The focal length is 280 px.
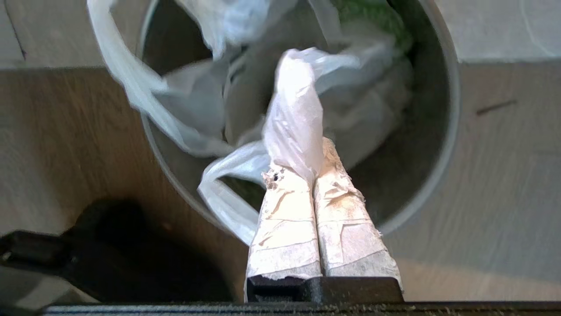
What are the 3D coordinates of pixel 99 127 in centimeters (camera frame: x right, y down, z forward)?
(-41.3, -7.4, 64.2)

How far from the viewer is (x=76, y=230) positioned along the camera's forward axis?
0.57 meters

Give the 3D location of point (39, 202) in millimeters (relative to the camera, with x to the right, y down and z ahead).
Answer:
(-697, 123, 814)

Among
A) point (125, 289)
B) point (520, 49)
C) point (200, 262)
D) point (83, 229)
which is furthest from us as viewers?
point (200, 262)

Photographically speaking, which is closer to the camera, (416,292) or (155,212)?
(416,292)

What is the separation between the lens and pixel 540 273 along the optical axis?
512 millimetres

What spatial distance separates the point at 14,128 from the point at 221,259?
0.62 metres

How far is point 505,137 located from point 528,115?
0.139 feet

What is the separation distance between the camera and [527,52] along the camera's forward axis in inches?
15.59

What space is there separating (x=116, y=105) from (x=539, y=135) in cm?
77.4

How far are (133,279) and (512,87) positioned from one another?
26.57 inches

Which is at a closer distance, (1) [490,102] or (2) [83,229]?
(1) [490,102]

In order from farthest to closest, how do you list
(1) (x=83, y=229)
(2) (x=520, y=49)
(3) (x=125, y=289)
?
(1) (x=83, y=229) > (3) (x=125, y=289) > (2) (x=520, y=49)

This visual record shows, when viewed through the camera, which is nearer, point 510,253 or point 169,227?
point 510,253

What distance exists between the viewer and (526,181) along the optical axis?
0.46 m

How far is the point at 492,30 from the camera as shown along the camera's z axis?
39.6cm

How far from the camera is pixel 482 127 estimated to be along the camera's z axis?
44.5cm

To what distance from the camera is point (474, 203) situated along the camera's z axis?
1.618 ft

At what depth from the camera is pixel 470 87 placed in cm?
42.9

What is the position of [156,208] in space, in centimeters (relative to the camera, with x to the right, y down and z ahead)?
(-30.5, 11.9, 69.4)

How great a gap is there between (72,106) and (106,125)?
0.307 ft

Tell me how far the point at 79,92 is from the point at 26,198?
44.1 centimetres

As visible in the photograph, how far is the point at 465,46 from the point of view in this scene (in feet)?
1.35
